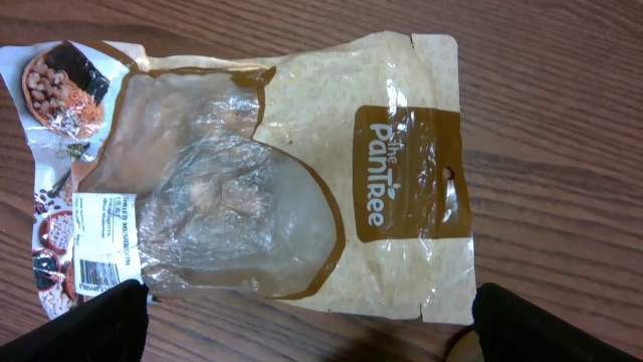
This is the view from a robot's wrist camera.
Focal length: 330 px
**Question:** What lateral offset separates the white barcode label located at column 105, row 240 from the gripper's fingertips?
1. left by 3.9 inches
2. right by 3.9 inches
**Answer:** 1

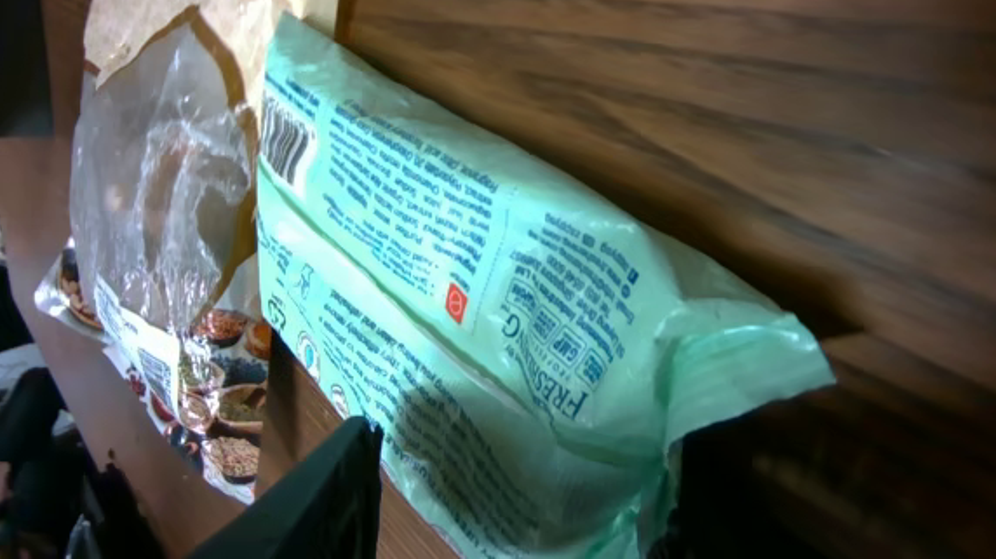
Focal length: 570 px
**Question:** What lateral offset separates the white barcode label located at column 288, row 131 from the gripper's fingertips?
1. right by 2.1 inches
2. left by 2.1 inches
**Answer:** 2

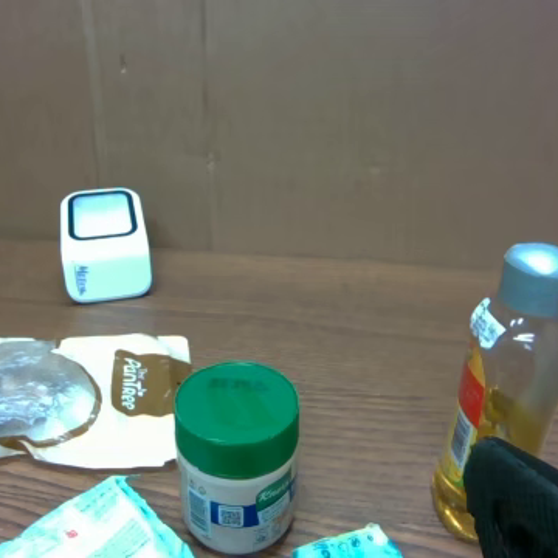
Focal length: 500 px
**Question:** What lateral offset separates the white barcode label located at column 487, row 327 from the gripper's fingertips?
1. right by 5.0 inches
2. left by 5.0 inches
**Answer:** 1

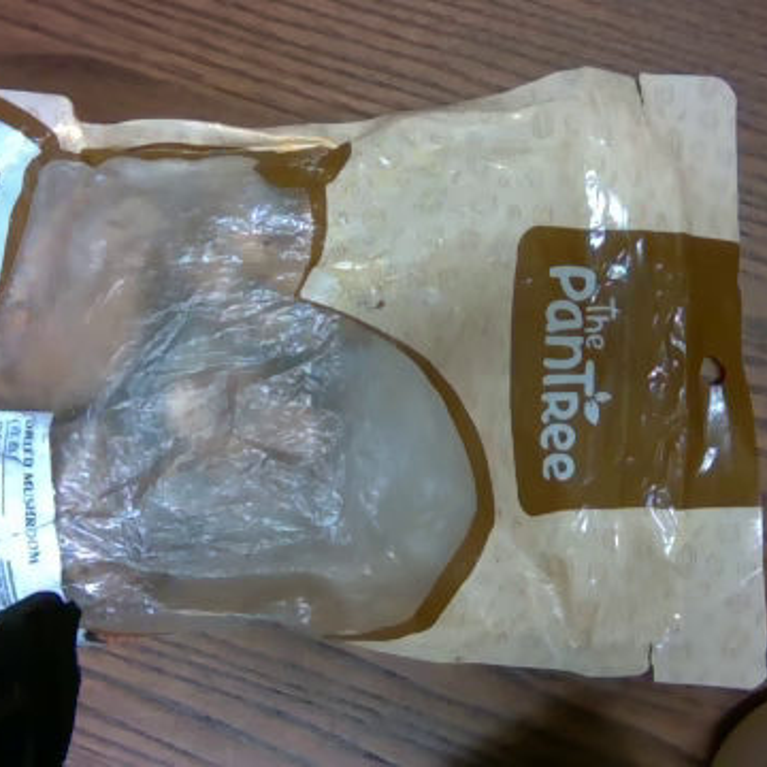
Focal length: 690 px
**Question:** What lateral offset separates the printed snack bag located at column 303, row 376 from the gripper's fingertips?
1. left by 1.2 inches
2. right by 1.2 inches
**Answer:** 1

